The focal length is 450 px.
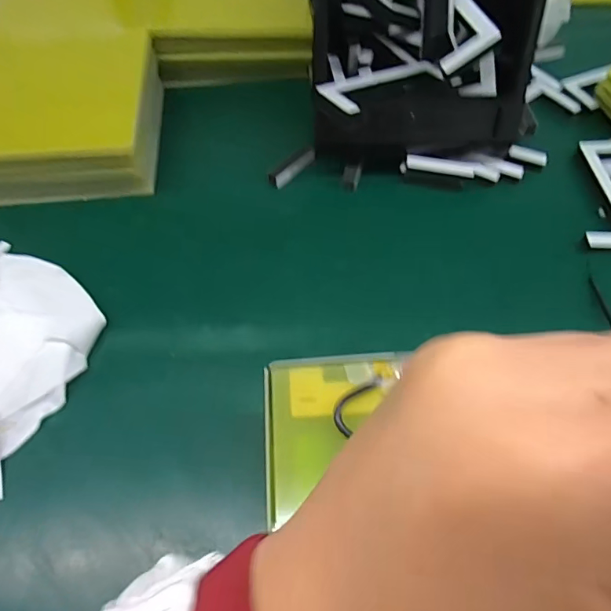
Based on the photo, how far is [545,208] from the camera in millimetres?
350

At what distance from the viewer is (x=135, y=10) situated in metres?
0.417

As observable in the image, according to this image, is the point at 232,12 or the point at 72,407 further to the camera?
the point at 232,12

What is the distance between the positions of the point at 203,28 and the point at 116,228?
215mm

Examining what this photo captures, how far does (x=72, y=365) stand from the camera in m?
0.278

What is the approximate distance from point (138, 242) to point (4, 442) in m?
0.162

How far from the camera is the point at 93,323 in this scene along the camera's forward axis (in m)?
0.290

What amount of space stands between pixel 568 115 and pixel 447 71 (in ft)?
0.543

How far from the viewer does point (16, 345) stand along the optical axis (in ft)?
0.895

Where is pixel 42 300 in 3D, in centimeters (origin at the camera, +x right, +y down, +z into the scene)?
(-17.0, -0.3, 29.4)

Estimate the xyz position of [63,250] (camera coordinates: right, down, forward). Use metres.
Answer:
(-0.177, -0.041, 0.332)

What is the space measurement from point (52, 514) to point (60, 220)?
21.1 cm

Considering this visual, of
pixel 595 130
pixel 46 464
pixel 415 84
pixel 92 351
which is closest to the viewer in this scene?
pixel 46 464

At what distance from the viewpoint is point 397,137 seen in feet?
1.165

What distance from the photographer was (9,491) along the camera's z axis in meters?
0.249

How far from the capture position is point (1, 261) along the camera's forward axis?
317mm

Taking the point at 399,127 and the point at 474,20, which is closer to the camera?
the point at 474,20

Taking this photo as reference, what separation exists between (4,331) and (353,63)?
1.050 feet

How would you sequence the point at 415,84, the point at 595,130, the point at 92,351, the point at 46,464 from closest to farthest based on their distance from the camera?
the point at 46,464
the point at 92,351
the point at 415,84
the point at 595,130

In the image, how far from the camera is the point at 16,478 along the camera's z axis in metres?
0.252

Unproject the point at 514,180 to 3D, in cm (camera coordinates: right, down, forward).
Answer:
(16.8, -10.1, 36.4)

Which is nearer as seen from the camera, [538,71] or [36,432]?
[36,432]

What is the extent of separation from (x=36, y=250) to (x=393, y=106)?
0.285m
